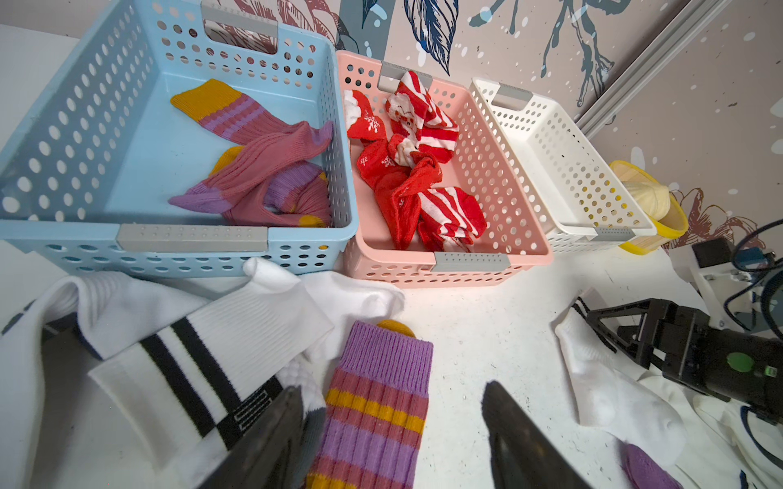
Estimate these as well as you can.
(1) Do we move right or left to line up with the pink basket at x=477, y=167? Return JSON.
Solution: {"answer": "right"}
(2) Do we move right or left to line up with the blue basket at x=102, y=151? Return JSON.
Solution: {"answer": "left"}
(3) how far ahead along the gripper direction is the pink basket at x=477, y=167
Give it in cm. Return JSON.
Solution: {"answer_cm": 33.3}
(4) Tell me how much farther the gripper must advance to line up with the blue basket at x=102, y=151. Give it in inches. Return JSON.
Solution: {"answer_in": 7.1}
